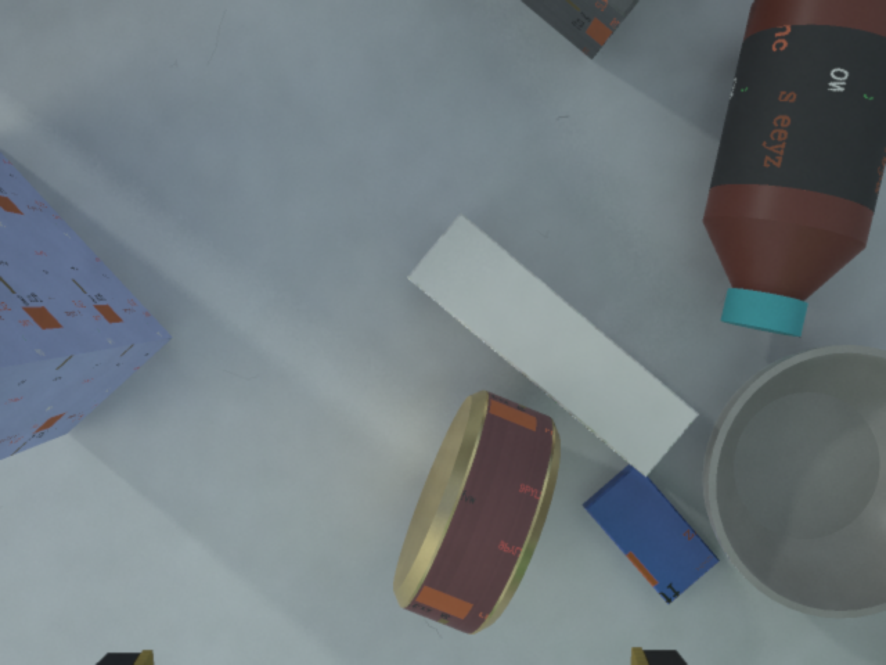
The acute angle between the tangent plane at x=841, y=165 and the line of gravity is 84°.
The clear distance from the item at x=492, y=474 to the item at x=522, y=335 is 6 millimeters.
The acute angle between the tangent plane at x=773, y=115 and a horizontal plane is 46°.
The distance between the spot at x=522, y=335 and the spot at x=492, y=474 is 57 millimeters.
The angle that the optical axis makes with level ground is 87°.
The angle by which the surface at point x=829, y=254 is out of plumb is 49°.
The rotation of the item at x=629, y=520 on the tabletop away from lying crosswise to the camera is 49°.
